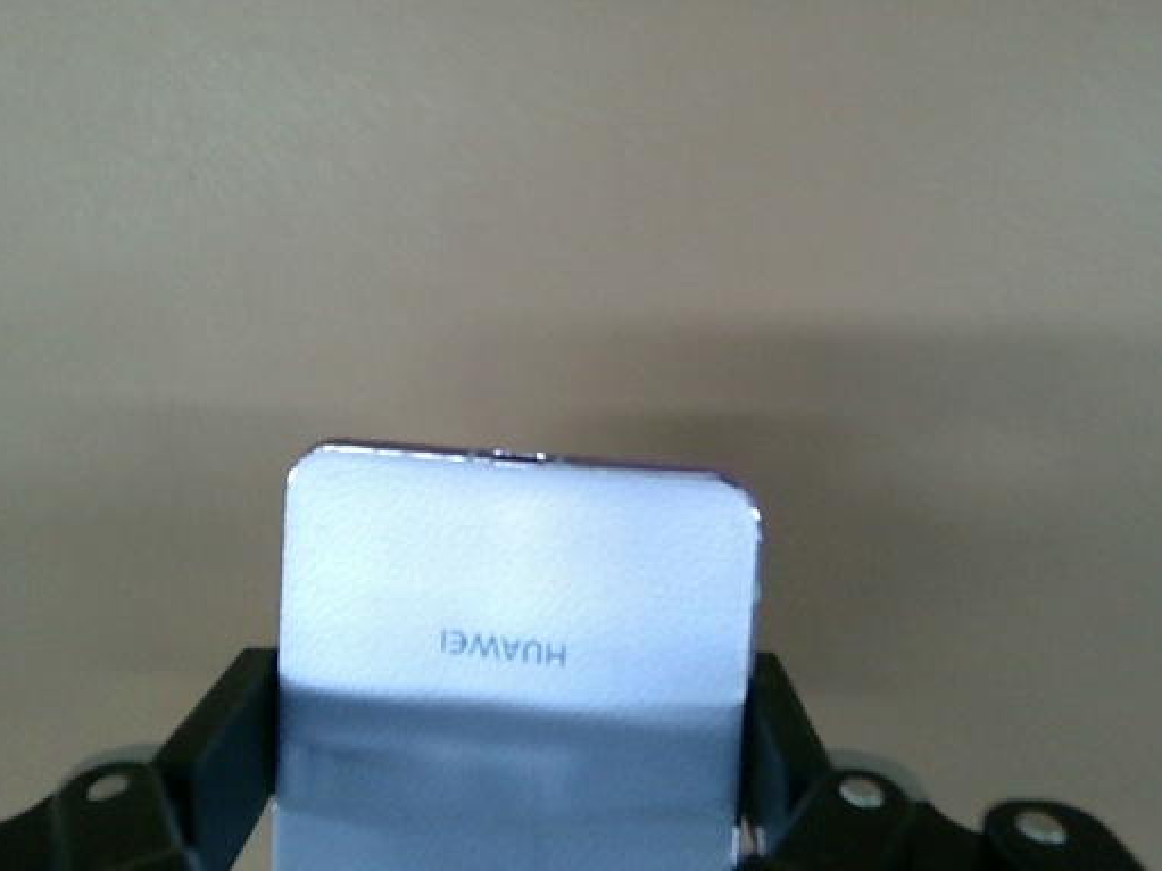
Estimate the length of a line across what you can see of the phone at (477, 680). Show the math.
Real size ≈ 7.1 cm
Opposite edges: (280, 672), (743, 693)
Size in pixels = sqrt((743 - 280)^2 + (693 - 672)^2) = 463 px
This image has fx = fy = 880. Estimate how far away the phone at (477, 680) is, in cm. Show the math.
Depth = focal length * real size / size in pixels = 880 * 7.1 / 463 = 13.5 cm
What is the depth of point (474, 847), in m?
0.13
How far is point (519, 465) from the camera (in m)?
0.13
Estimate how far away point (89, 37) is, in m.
0.27
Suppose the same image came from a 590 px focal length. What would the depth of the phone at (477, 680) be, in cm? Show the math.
Depth = focal length * real size / size in pixels = 590 * 7.1 / 463 = 9.0 cm
